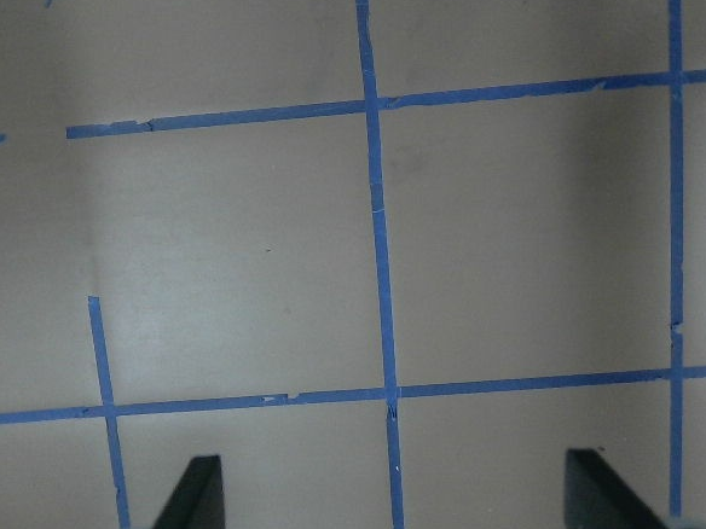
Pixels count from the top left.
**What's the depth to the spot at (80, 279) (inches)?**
Close to 18.7 in.

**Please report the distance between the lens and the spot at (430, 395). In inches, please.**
Roughly 18.9 in from the viewpoint.

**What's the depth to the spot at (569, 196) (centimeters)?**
Depth: 45.3 cm.

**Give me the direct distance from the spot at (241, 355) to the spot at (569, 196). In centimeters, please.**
approx 30.2 cm

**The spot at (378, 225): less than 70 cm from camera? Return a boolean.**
True

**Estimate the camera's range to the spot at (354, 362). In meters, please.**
0.479 m, roughly.

